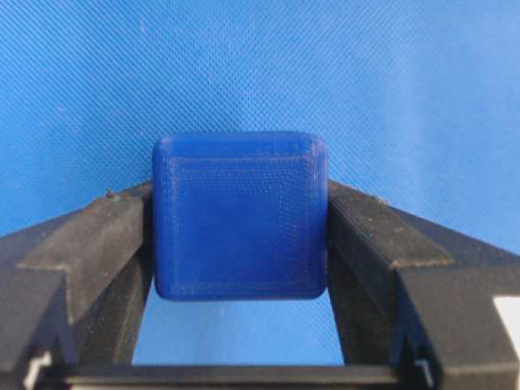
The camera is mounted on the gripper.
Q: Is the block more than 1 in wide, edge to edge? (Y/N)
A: Y
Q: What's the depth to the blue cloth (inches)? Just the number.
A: 7
